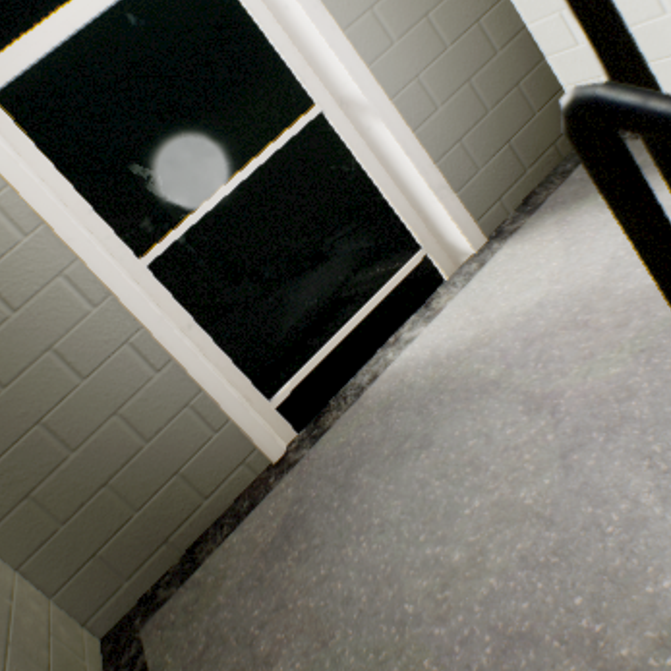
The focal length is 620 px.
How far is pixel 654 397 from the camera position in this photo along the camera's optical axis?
1629 millimetres

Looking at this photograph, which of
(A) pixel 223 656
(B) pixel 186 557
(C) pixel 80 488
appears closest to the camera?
(A) pixel 223 656

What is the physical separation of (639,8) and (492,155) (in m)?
0.75

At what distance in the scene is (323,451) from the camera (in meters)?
2.34

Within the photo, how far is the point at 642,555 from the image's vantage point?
1.36 metres

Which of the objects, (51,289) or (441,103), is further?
(441,103)

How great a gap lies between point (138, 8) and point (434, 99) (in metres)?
1.25

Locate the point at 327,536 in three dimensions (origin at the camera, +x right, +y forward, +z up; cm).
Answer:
(-3, 199, -61)

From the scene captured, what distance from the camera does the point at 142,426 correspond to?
7.45ft

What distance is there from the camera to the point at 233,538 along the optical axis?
229 cm

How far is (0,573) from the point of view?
6.75ft

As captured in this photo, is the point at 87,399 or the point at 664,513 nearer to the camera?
the point at 664,513

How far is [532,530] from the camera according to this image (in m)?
1.56

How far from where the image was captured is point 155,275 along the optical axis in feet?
7.81

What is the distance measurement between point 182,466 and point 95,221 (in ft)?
3.23

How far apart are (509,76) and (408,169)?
655 mm

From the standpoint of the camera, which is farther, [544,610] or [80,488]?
[80,488]

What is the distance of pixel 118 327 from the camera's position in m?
2.17

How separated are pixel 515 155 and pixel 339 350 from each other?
1.19 m

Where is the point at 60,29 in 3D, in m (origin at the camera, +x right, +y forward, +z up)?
(-1.00, 2.06, 1.11)

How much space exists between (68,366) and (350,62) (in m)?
1.58

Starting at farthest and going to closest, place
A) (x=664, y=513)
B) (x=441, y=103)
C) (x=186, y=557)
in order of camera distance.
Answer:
1. (x=441, y=103)
2. (x=186, y=557)
3. (x=664, y=513)

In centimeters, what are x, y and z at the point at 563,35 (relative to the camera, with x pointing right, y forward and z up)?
(97, 263, 130)
